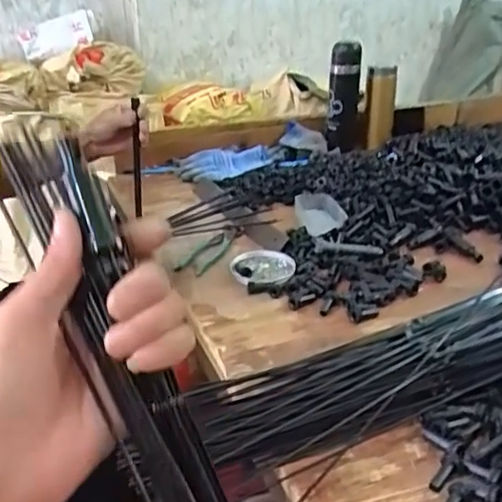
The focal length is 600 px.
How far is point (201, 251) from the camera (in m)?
0.914
